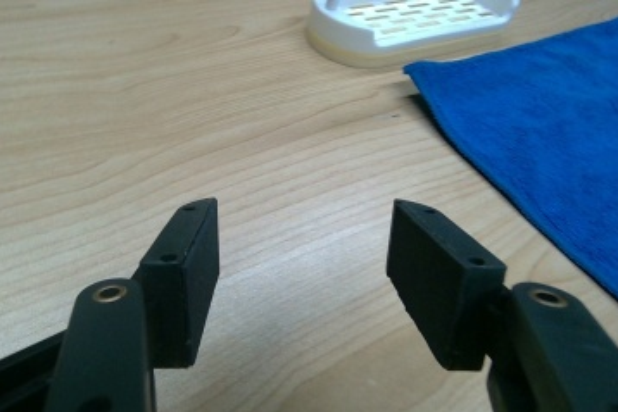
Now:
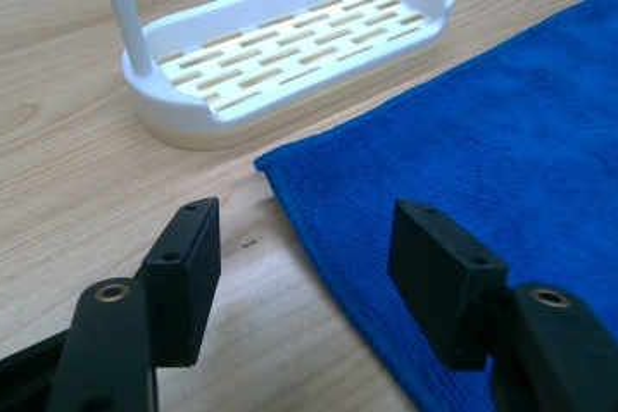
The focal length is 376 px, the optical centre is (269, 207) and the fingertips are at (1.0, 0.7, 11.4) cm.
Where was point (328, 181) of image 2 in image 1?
[442, 90]
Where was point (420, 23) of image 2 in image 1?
[491, 17]
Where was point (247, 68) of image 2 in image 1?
[383, 23]
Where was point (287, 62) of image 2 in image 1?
[408, 24]
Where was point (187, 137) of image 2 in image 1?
[350, 54]
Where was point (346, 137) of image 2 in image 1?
[452, 68]
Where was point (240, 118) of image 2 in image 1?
[386, 47]
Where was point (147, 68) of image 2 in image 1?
[334, 5]
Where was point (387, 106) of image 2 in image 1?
[473, 59]
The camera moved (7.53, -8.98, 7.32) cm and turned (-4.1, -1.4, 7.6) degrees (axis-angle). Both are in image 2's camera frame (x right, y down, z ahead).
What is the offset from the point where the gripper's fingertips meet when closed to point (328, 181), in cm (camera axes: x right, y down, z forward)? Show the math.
Same point in image 1: (442, 90)
Lens distortion: small
With the camera's turn undone = (442, 90) rotated by (4.1, 1.4, -7.6) degrees = (439, 35)
Disparity in y = 35 - 181 = -146 px
Pixels from centre = 35 - 207 = -172 px
Depth = (focal length × move down - pixels from centre × move ahead) / disparity = (376 × (-8.98) - (-172) × 7.32) / (-146) = (-3376.48 - (-1259.04)) / (-146) = -2117.44 / (-146) = 14.5 cm
Right of the camera = (x - centre x) × depth / focal length = (328 - 269) × 14.5 / 376 = 2.3 cm
Down from the camera = (y - centre y) × depth / focal length = (181 - 207) × 14.5 / 376 = -1.0 cm
From the fingertips = (right, down, depth) - fingertips = (2.3, -1.0, 14.5) - (1.0, 0.7, 11.4) = (1.3, -1.7, 3.1) cm
Would the fingertips close on that exact spot? no
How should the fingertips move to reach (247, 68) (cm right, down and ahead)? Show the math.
Same point in image 1: (383, 23)
Lens distortion: small
With the camera's turn undone = (383, 23) rotated by (4.1, 1.4, -7.6) degrees = (369, -28)
Disparity in x = 369 - 247 = 122 px
Pixels from centre = 369 - 269 = 100 px
Depth = (focal length × move right - pixels from centre × move ahead) / disparity = (376 × 7.53 - 100 × 7.32) / 122 = (2831.28 - 732) / 122 = 2099.28 / 122 = 17.2 cm
Right of the camera = (x - centre x) × depth / focal length = (247 - 269) × 17.2 / 376 = -1.0 cm
Down from the camera = (y - centre y) × depth / focal length = (68 - 207) × 17.2 / 376 = -6.4 cm
From the fingertips = (right, down, depth) - fingertips = (-1.0, -6.4, 17.2) - (1.0, 0.7, 11.4) = (-2.0, -7.1, 5.8) cm
Would the fingertips close on that exact spot? no
